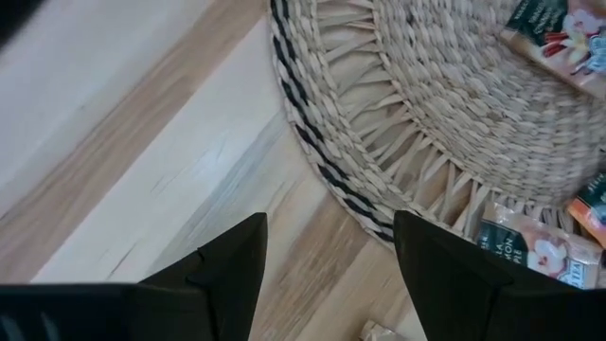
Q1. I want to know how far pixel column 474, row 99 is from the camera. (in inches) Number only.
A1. 7.4

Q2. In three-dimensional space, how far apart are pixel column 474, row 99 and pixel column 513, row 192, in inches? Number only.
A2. 2.4

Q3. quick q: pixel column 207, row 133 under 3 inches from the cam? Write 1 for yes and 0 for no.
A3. 0

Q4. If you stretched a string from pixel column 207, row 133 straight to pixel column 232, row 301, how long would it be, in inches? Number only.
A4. 4.7

